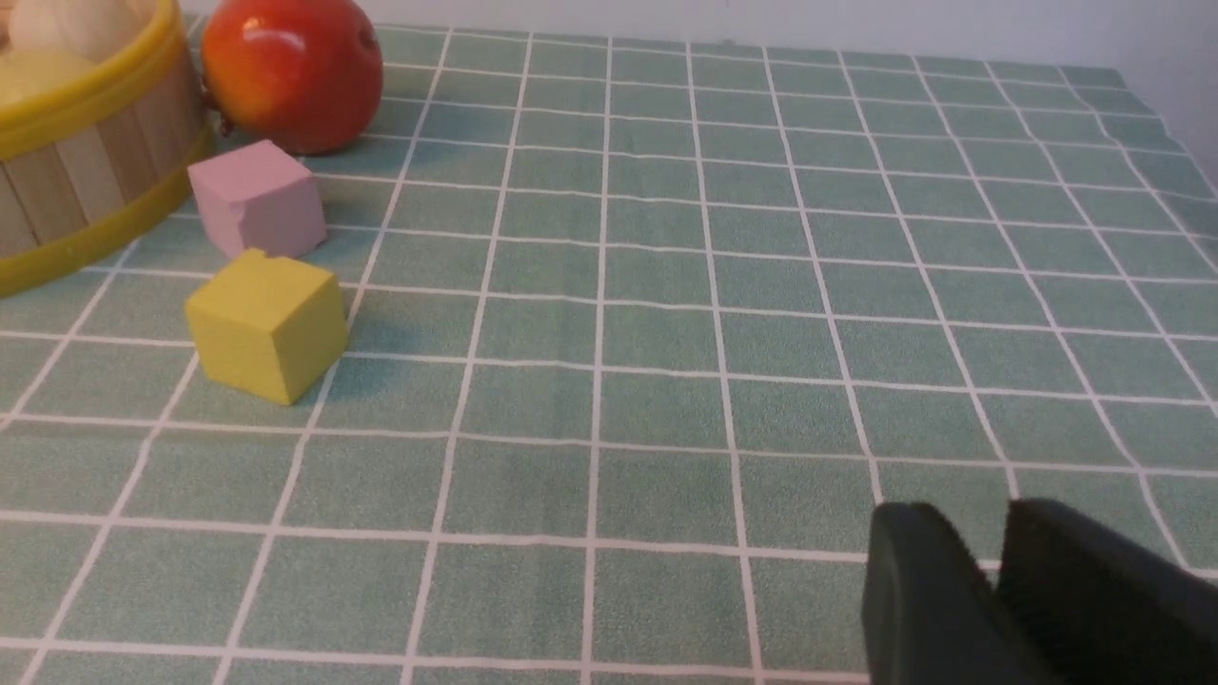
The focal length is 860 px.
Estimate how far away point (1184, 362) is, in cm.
35.1
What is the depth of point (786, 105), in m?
0.494
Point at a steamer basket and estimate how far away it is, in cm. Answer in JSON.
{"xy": [85, 162], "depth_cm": 33.0}
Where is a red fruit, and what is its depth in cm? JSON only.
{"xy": [290, 70], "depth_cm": 37.1}
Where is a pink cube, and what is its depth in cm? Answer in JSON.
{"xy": [255, 199], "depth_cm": 33.2}
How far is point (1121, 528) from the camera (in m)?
0.286
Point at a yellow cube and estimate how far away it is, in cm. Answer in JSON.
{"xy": [266, 324], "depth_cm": 27.8}
